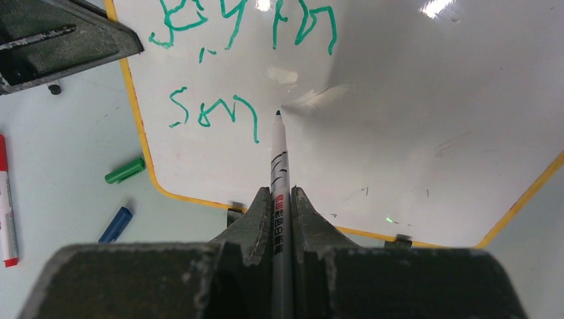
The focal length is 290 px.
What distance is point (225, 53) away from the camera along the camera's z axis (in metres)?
0.18

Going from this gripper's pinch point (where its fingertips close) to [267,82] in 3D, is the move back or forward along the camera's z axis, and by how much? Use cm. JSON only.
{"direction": "forward", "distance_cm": 3.6}

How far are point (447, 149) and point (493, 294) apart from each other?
18.6cm

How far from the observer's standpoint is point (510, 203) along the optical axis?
21.0cm

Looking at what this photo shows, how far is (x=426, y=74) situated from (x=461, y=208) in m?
0.12

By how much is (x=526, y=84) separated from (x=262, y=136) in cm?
16.4

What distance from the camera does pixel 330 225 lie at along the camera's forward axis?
0.306 feet

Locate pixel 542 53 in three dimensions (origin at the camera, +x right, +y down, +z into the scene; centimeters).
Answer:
(13.6, -5.7, 14.9)

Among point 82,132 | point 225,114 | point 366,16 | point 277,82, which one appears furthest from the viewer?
point 82,132

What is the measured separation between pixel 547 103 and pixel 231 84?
0.19 meters

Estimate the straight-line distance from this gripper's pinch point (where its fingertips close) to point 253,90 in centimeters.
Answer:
7.9

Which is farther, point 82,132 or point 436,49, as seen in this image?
point 82,132

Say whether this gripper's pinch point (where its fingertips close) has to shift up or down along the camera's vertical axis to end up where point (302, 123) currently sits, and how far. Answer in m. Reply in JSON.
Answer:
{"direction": "up", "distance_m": 0.043}

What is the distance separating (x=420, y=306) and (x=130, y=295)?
0.103 ft

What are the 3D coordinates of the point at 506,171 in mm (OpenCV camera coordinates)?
(153, 7, 195)

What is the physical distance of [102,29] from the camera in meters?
0.17

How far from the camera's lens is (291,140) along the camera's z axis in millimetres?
211

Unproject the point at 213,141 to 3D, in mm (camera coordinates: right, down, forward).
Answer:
(-56, -16, 224)

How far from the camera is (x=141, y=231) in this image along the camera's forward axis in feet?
0.95

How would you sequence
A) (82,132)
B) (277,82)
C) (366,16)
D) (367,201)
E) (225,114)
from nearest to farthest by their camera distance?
(366,16), (277,82), (225,114), (367,201), (82,132)

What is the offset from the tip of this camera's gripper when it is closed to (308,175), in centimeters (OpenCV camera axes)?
(2.0, -0.6, 7.9)

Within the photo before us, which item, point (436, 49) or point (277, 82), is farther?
point (277, 82)

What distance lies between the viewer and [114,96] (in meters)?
0.31

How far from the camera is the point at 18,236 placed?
29.6cm

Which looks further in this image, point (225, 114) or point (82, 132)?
point (82, 132)

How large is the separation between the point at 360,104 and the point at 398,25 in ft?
0.16

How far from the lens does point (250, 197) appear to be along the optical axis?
0.26 meters
